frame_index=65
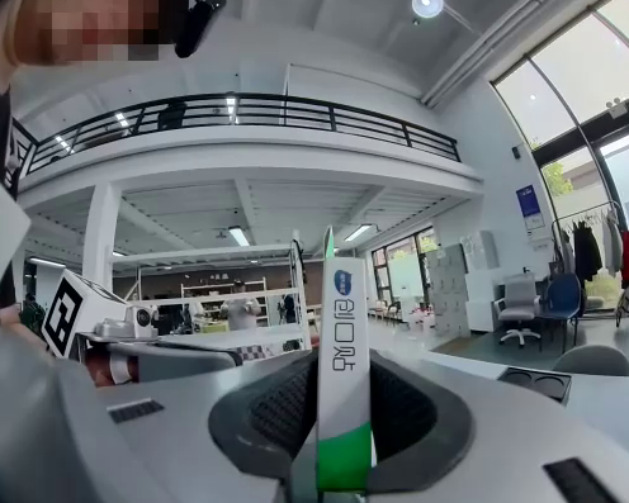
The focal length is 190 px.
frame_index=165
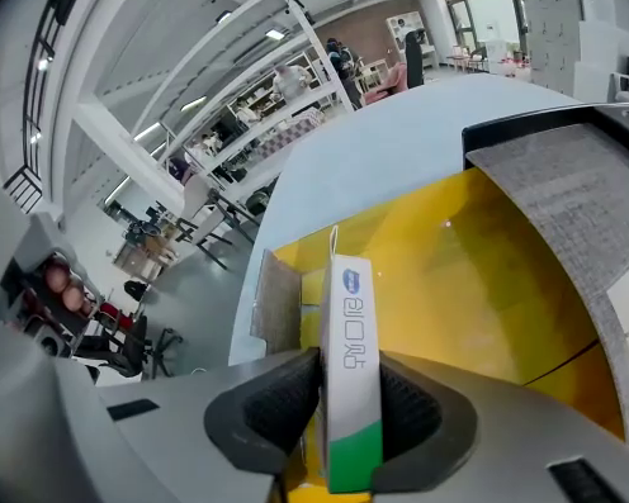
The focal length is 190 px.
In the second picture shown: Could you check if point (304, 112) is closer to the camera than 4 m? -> Yep.
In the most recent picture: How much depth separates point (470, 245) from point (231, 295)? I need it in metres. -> 1.50 m.
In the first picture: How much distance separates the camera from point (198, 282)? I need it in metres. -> 5.55 m.
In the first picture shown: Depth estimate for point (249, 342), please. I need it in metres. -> 1.64 m.
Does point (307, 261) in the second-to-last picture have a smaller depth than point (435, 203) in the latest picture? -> Nope.
